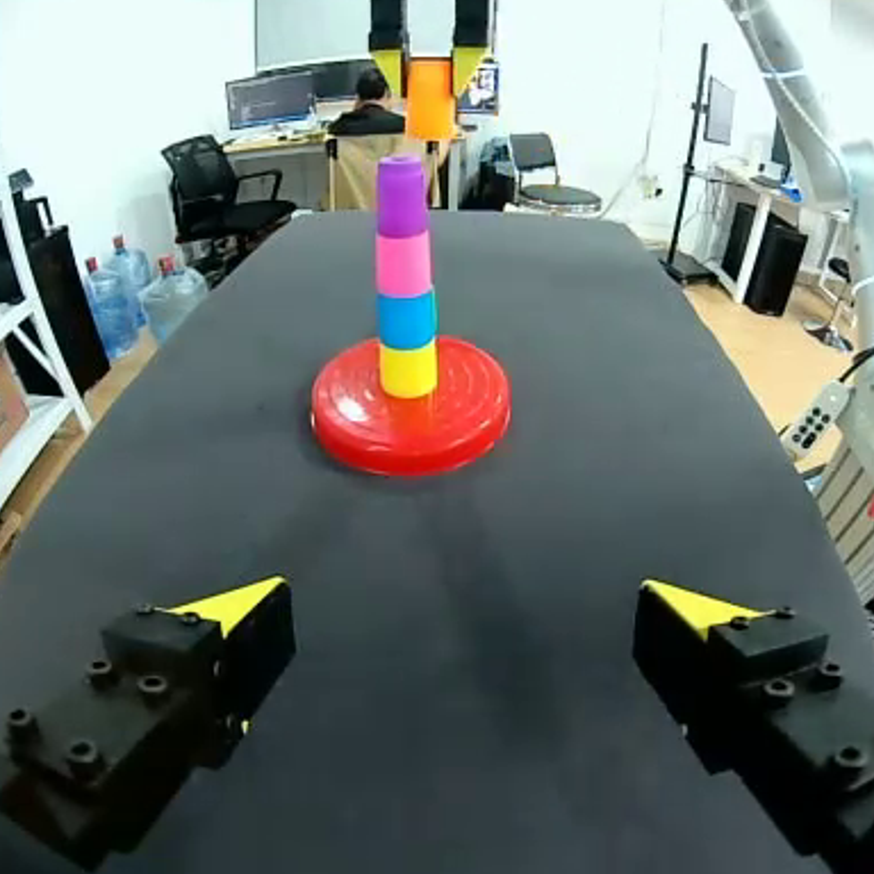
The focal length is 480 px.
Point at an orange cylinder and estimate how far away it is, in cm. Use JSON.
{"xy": [431, 73], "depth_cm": 24.4}
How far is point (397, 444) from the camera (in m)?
0.355
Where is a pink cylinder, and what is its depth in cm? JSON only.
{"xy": [401, 260], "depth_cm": 32.5}
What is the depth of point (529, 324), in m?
0.547
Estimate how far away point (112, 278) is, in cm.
170.9
